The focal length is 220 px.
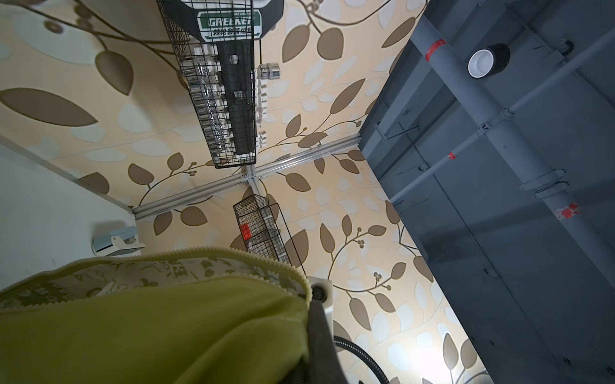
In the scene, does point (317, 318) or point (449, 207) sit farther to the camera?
point (449, 207)

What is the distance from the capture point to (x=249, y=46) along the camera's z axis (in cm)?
28.2

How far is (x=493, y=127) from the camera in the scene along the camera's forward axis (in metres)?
1.498

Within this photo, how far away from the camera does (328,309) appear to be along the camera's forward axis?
0.597 ft

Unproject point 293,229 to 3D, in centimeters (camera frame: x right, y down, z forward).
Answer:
(-5.3, 13.8, 83.7)

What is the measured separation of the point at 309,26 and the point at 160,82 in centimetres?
33.3

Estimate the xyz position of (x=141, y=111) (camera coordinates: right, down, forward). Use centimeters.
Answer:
(-36.4, -16.6, 46.8)

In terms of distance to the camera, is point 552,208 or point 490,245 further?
point 490,245

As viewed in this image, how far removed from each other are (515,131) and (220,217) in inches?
75.16

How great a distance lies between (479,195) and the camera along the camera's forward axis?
2.584 metres

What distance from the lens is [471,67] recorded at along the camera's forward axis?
4.808 feet

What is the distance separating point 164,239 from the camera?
30.15 inches

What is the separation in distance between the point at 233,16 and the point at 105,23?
0.805ft

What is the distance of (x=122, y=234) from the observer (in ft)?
1.785

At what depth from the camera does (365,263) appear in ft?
2.722

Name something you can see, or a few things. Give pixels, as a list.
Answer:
- fabric (150, 332)

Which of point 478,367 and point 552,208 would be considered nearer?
point 478,367

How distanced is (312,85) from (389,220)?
59.8 centimetres
